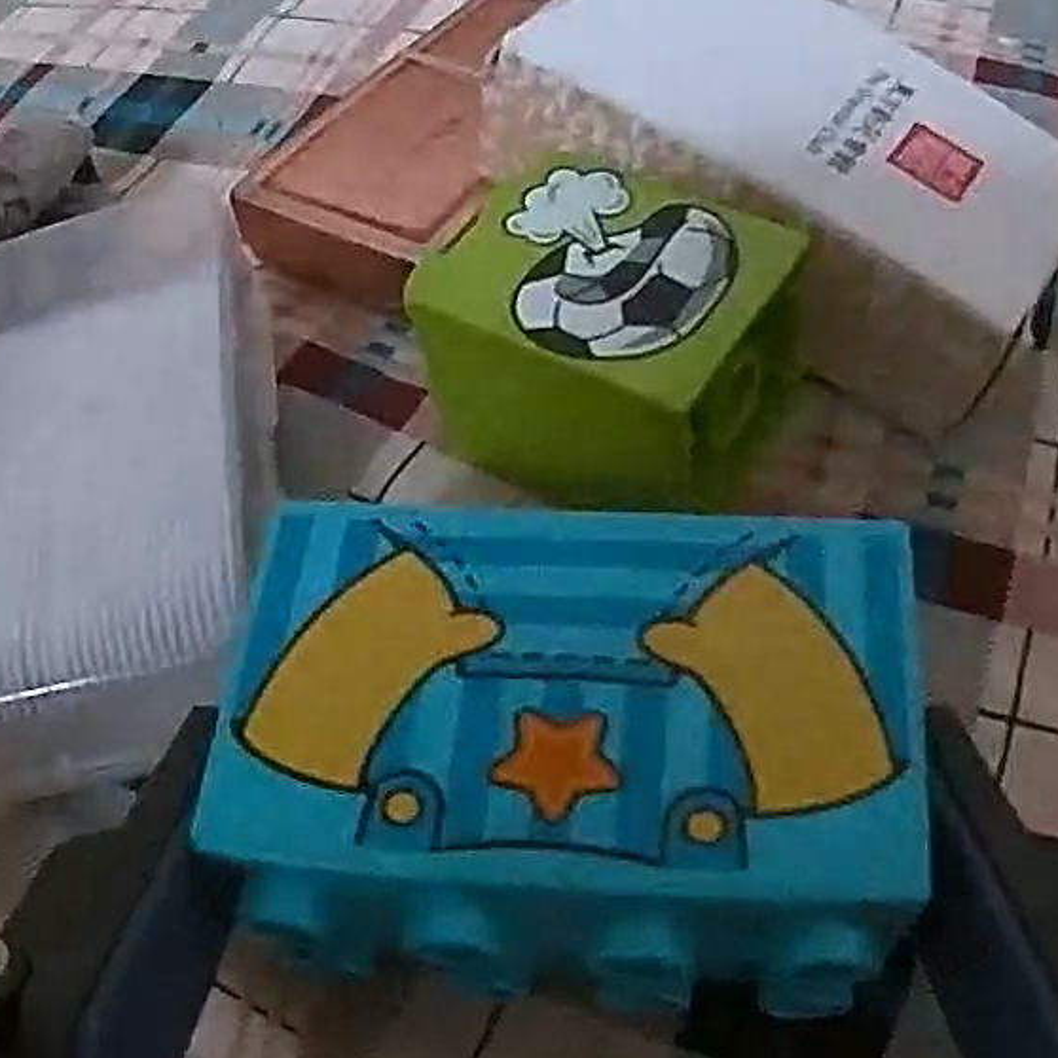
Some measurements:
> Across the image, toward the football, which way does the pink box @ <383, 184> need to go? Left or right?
right
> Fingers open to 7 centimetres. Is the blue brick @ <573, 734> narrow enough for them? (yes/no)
Yes.
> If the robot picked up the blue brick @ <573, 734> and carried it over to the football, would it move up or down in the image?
up
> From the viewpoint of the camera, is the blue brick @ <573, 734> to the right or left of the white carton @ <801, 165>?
left
